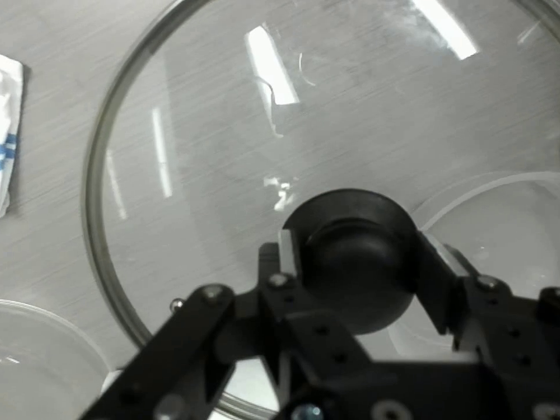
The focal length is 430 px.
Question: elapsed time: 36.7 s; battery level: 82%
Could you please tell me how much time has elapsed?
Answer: The elapsed time is 36.7 s.

Question: Compare the depth of point (42, 385) and point (14, 175). Which is farther?
Answer: point (42, 385)

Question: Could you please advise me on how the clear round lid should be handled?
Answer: Please hold it firmly by its black knob and lift it gently, as the clear part may be breakable.

Question: What's the depth to the knob seen at (350, 279)? Give it in centimetres. Leave out the unit.
Answer: 15.4

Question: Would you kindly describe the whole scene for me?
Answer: A black gripper is positioned at a dark knob on a large clear lid with a metal-coloured rim. The lid is over a grey surface, with clear round containers nearby. Part of a white and blue packet can be seen at the left edge.

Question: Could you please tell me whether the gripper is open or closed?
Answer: The gripper's fingers are apart, with the black knob between them, so it is not fully closed.

